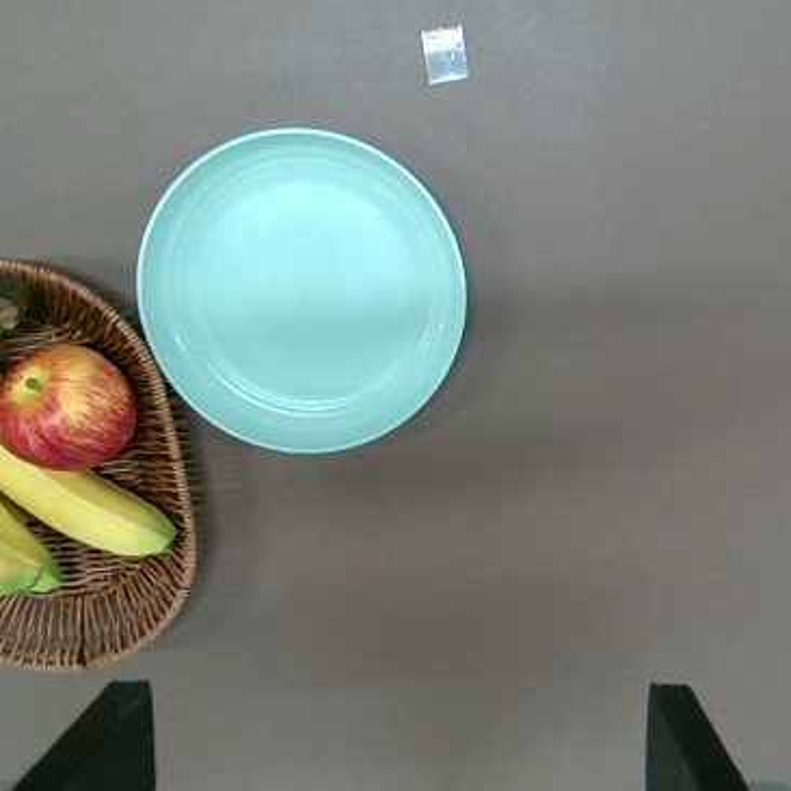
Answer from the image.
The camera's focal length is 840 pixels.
Query: The small pale scrap located at (446,61): how do the jaws need to move on all three axes to get there? (in centimetres)
Result: right by 0.4 cm, up by 22.3 cm, forward by 34.8 cm
Query: What is the two-direction offset between the gripper axis and the apple located at (63,409)? (in centimetres)
Result: left by 21.6 cm, up by 2.1 cm
Query: What move in the gripper's own frame would carry the fingertips to the plate located at (303,295)? (in centimetres)
Result: left by 8.6 cm, up by 8.7 cm, forward by 36.9 cm
Query: After going 76 cm forward, am I still short of the apple located at (63,409)? (Y/N)
Result: N
